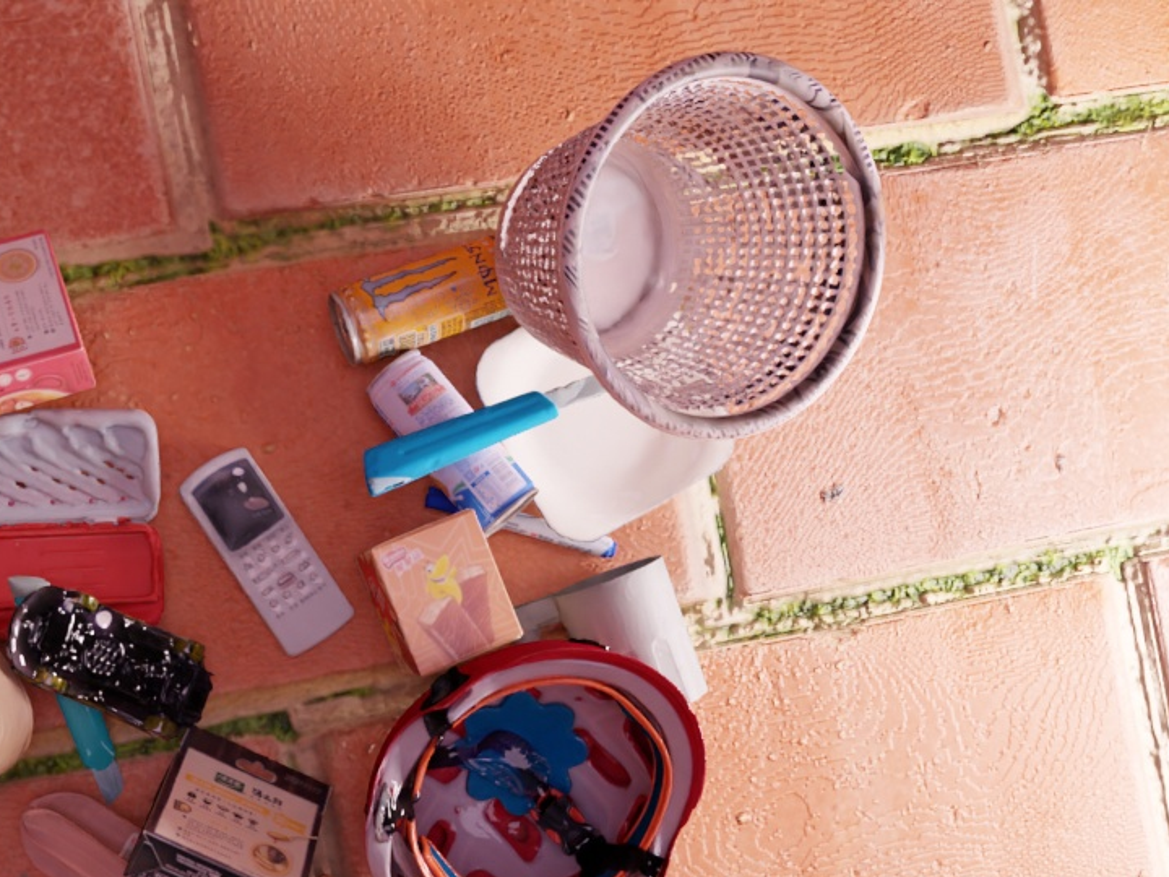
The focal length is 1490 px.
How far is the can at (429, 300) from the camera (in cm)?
106.1
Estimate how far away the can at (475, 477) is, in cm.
105.3
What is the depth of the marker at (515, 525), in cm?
108.9
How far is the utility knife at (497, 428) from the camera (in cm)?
102.1
